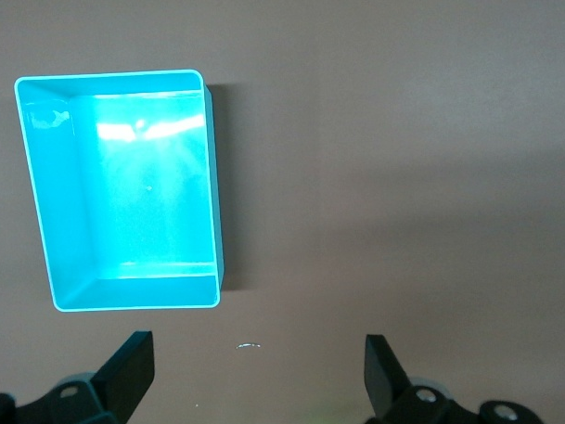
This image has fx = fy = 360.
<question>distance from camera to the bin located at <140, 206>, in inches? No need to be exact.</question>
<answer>23 in</answer>
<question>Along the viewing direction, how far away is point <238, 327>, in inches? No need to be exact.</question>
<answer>25 in</answer>
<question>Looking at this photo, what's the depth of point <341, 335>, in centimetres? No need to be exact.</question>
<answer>63 cm</answer>
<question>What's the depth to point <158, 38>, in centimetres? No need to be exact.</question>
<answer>54 cm</answer>
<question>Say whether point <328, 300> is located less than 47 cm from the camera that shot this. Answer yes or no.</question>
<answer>no</answer>
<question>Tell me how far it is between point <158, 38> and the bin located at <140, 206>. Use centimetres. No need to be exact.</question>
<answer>26 cm</answer>
